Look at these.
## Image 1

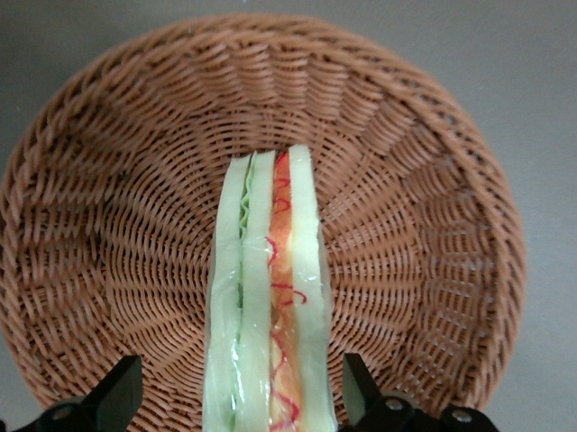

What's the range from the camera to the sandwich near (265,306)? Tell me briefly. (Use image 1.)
The sandwich near (265,306) is at a depth of 5.8 inches.
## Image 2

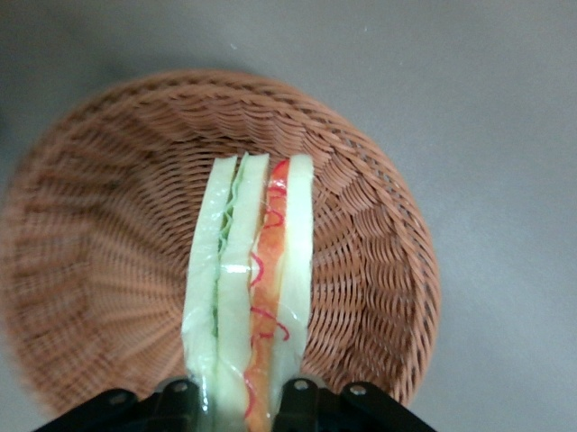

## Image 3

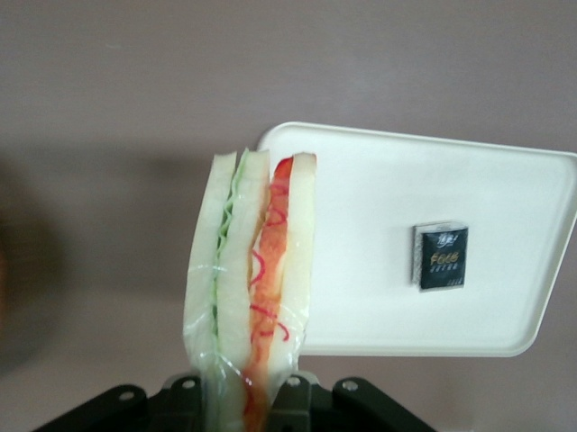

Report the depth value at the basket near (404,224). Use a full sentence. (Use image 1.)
In camera coordinates, the basket near (404,224) has a depth of 8.7 inches.
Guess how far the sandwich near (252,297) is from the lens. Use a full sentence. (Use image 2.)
From the look of it, the sandwich near (252,297) is 4.8 inches from the camera.
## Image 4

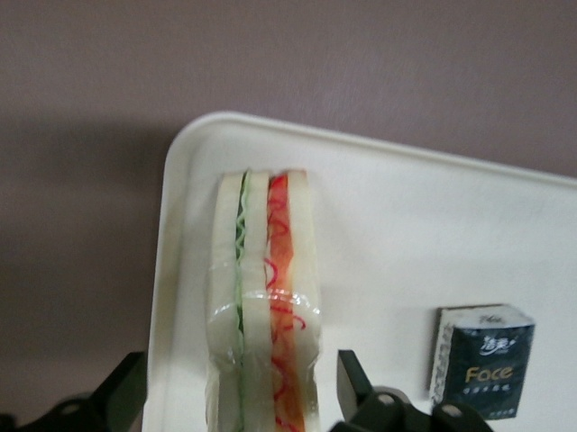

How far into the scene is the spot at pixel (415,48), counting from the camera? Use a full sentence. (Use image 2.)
Measured from the camera, the spot at pixel (415,48) is 9.4 inches away.
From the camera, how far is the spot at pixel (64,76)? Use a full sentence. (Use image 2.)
The spot at pixel (64,76) is at a depth of 10.0 inches.
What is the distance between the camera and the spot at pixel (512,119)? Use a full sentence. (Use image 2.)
From the look of it, the spot at pixel (512,119) is 9.6 inches from the camera.
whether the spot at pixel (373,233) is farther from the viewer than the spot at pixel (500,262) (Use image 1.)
yes
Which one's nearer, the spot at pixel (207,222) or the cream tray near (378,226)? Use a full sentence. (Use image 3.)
Of the spot at pixel (207,222) and the cream tray near (378,226), the camera is closer to the spot at pixel (207,222).
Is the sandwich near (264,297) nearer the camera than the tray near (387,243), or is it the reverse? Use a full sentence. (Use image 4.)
Depth-wise, of the sandwich near (264,297) and the tray near (387,243), the nearer is the sandwich.
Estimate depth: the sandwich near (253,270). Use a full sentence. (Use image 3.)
The photo places the sandwich near (253,270) at a depth of 5.1 inches.
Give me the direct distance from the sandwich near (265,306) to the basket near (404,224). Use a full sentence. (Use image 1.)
In the real scene, the sandwich near (265,306) and the basket near (404,224) are separated by 4.6 inches, point to point.
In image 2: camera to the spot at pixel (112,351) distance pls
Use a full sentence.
The spot at pixel (112,351) has a depth from the camera of 11.0 inches.
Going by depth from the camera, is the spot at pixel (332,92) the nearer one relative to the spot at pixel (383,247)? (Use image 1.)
yes
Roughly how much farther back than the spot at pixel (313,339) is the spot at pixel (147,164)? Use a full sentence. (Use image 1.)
The depth gap between the spot at pixel (313,339) and the farther spot at pixel (147,164) is 3.0 inches.
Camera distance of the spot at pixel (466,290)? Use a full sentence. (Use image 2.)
The spot at pixel (466,290) is at a depth of 10.6 inches.
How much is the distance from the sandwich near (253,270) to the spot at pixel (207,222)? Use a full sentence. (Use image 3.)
Between the sandwich near (253,270) and the spot at pixel (207,222), the distance is 1.1 inches.
